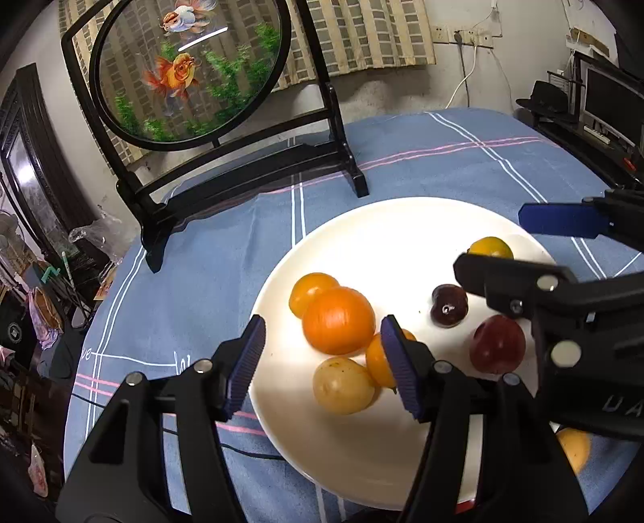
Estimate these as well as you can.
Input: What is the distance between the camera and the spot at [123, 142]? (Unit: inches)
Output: 27.7 inches, roughly.
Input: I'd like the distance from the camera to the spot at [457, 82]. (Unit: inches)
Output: Maybe 29.1 inches.
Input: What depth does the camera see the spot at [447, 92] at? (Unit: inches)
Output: 30.7 inches from the camera.
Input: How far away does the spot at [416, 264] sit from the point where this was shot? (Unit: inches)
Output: It's about 8.2 inches away.
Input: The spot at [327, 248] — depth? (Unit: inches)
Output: The depth is 8.9 inches.
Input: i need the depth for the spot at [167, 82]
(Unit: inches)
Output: Approximately 8.6 inches.
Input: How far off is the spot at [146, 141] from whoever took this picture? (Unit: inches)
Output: About 10.3 inches.
